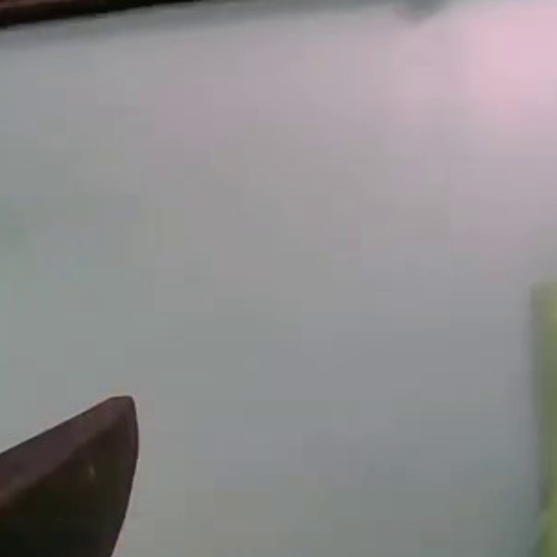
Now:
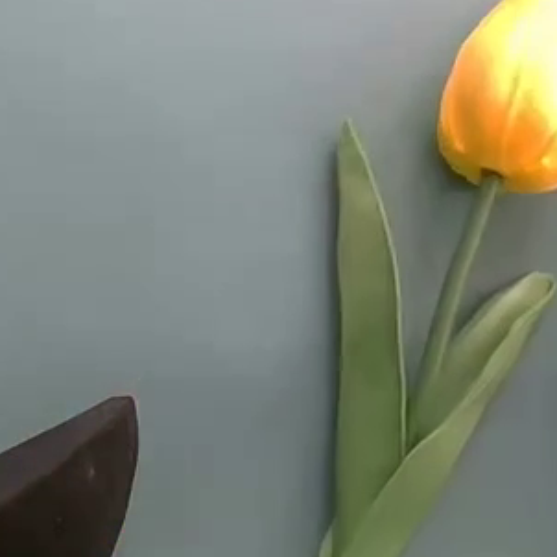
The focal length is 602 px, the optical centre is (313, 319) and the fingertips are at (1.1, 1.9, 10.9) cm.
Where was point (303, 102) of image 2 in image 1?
[516, 269]
